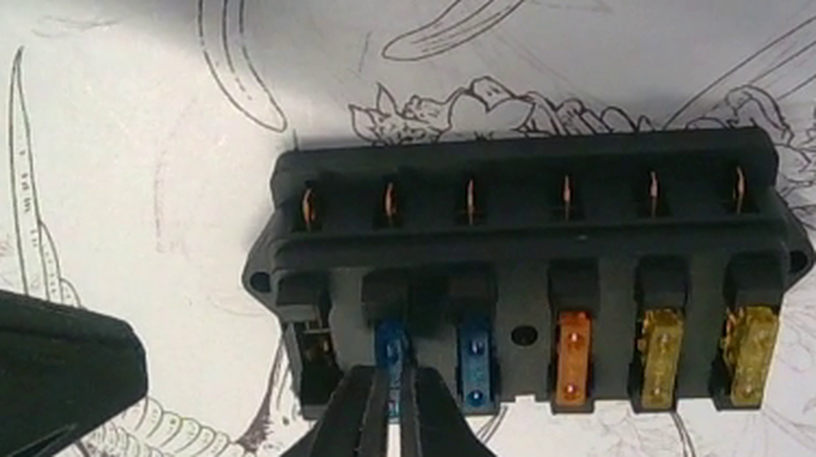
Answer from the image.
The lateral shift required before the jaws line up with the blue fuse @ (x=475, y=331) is 0.7 in to the right.
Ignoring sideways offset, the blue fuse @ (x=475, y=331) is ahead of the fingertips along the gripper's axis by 0.3 in.
